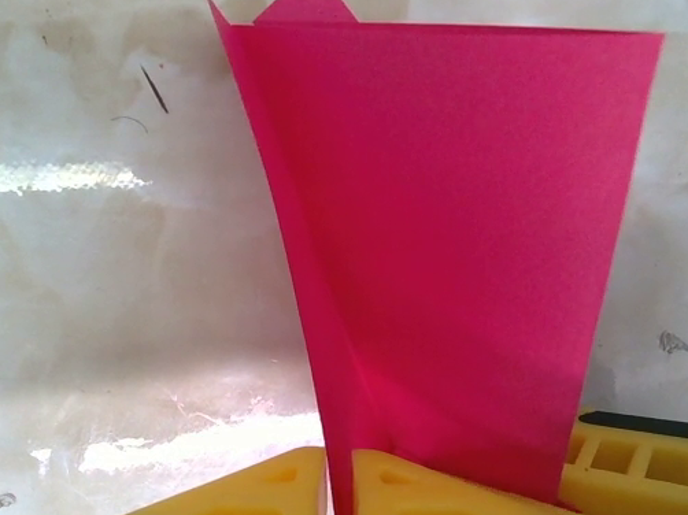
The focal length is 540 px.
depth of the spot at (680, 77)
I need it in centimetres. 14.0 cm, roughly.
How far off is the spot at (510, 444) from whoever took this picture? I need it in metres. It's roughly 0.105 m from the lens.
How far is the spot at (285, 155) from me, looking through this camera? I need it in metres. Looks like 0.109 m.
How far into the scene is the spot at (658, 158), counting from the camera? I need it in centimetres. Estimated at 14.3 cm.
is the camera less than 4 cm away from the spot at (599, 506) No.
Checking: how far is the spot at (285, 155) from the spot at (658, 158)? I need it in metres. Close to 0.100 m.
